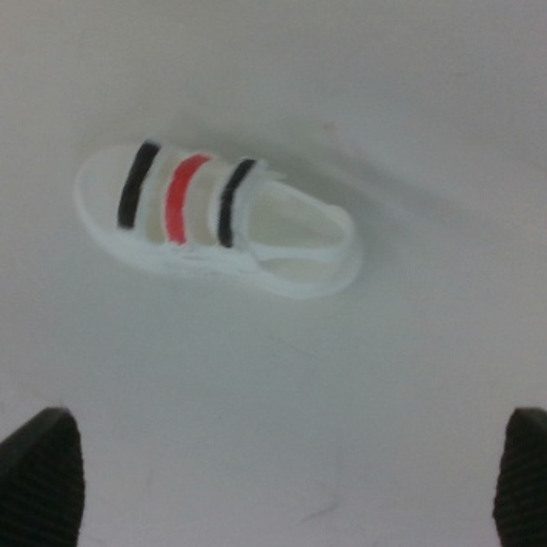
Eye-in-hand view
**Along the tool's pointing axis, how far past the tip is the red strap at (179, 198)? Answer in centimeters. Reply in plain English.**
Counting only the direction the gripper points, the red strap at (179, 198) is ahead of the jaw tips by 17.1 cm.

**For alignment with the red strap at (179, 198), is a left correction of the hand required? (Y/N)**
Y

